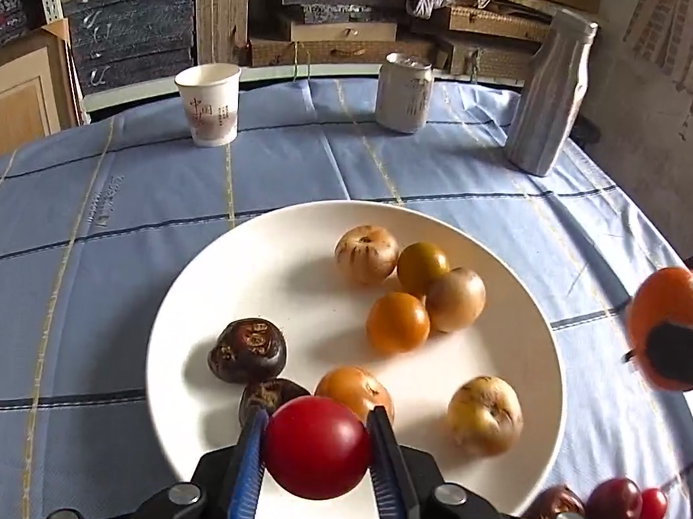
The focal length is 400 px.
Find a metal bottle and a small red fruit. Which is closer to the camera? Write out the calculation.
Metal bottle: pixel (552, 96), depth ≈ 34.3 cm
Small red fruit: pixel (315, 445), depth ≈ 10.4 cm
Compare the depths: 10.4 < 34.3
Closer to the camera: small red fruit
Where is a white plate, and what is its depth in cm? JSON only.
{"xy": [272, 268], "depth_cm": 28.9}
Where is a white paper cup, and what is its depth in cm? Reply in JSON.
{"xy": [206, 87], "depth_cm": 35.1}
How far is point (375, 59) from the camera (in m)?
1.129
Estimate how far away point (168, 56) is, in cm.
99.8
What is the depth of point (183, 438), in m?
0.199
